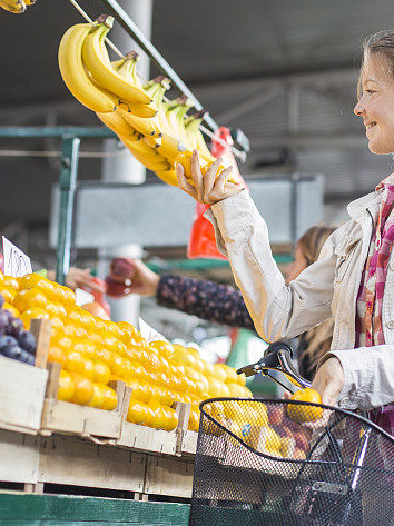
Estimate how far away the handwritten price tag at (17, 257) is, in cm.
247.3
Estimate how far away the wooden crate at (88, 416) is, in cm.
156.4
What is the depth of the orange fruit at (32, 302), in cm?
192.1
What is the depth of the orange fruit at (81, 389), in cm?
160.6
